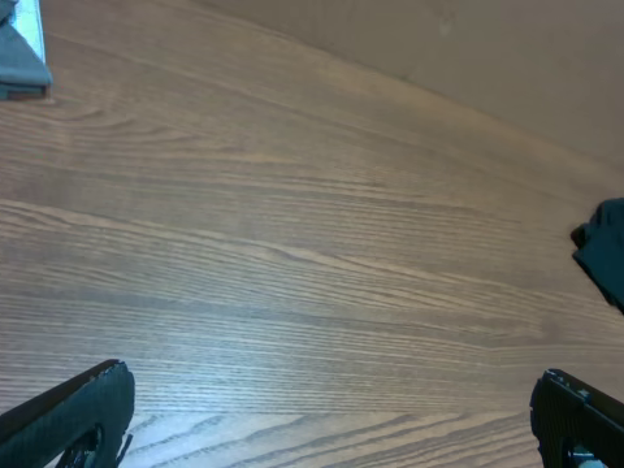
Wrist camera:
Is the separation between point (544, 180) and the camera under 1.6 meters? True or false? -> True.
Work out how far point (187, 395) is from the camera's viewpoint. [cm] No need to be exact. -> 33 centimeters.
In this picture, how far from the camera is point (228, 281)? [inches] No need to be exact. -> 15 inches.
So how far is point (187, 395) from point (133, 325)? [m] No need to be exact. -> 0.07 meters.
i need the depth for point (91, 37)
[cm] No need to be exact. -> 47 centimeters.
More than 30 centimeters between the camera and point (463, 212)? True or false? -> True.
